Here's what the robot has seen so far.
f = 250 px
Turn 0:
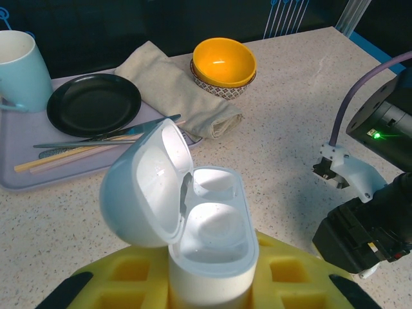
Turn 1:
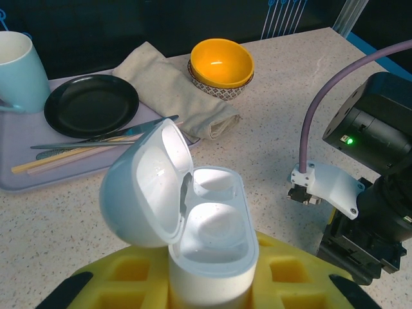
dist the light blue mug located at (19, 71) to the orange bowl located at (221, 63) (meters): 0.324
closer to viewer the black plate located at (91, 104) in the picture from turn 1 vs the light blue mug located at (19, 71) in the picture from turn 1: light blue mug
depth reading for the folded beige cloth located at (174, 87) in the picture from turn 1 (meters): 0.448
